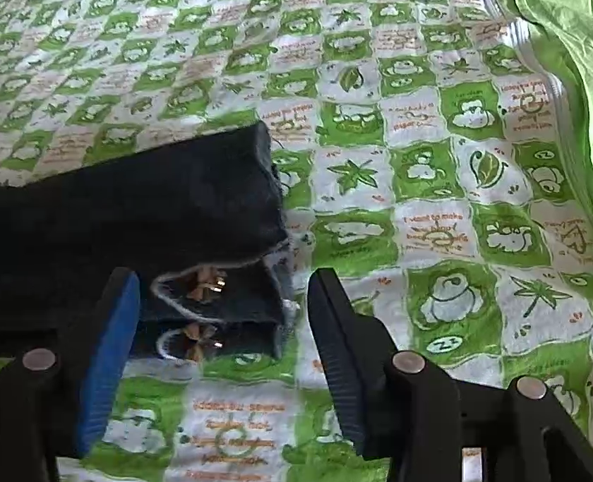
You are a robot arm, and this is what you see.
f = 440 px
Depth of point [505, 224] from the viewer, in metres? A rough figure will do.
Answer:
0.21 m
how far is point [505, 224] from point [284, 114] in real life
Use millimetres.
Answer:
155 mm
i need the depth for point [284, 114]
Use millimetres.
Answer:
275 mm
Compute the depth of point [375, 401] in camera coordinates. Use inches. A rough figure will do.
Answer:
3 in
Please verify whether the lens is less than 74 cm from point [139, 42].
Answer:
yes
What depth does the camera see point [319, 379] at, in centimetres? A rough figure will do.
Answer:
17 cm
